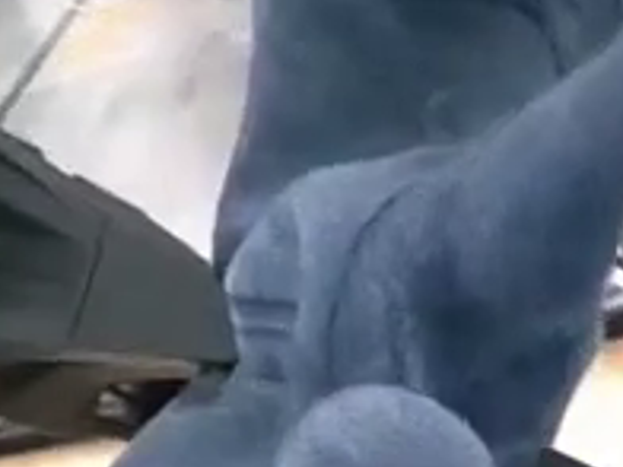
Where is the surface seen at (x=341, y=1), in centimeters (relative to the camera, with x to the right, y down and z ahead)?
(0.3, -2.6, 12.0)

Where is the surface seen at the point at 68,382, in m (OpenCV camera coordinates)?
(-0.055, 0.034, 0.226)

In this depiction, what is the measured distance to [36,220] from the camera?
0.672 feet

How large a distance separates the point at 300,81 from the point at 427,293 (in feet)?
0.144

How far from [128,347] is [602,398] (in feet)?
1.341

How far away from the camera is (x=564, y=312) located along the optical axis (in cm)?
8.7

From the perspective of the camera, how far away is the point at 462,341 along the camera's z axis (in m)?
0.088

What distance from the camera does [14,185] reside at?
0.207 metres

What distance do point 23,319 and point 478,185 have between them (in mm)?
132

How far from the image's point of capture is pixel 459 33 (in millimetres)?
117

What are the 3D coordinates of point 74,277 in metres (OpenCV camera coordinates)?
(-0.047, 0.009, 0.200)

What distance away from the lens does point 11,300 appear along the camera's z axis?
20.3cm

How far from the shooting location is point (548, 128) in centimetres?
9.0

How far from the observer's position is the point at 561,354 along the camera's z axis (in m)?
0.088

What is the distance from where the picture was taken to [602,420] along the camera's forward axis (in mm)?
546
